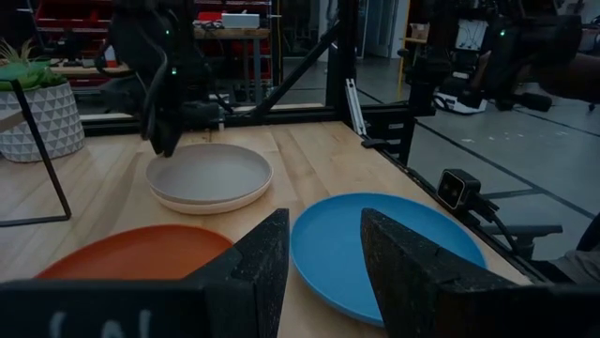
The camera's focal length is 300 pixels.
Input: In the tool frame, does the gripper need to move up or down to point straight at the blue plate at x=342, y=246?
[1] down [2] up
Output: [1] down
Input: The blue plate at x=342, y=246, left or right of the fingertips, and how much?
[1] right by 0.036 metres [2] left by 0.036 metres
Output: [1] right by 0.036 metres
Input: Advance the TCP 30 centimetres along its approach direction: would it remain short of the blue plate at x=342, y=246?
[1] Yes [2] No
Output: [2] No
